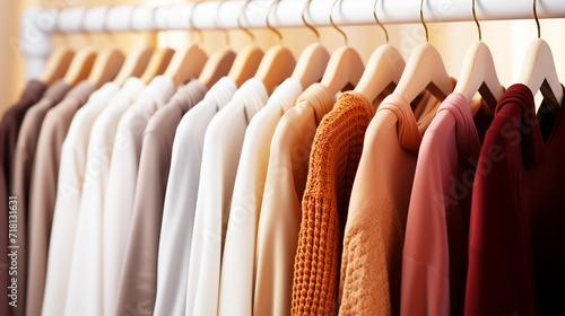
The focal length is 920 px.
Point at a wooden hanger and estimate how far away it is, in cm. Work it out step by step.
Location: (106, 61)
Endpoints: (101, 86), (111, 7)
Size in the image = sqrt((111 - 101)^2 + (86 - 7)^2) = 80 px
Physical size ≈ 16.9 cm
Distance from the camera = focal length * physical size / size in the image = 920 * 16.9 / 80 = 194.3 cm
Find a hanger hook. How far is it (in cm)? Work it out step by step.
Location: (105, 25)
Endpoints: (107, 7), (111, 42)
Size in the image = sqrt((111 - 107)^2 + (42 - 7)^2) = 35 px
Physical size ≈ 7.6 cm
Distance from the camera = focal length * physical size / size in the image = 920 * 7.6 / 35 = 199.8 cm
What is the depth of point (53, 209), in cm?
176.6
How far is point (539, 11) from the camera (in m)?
1.502
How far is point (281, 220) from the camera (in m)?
1.490
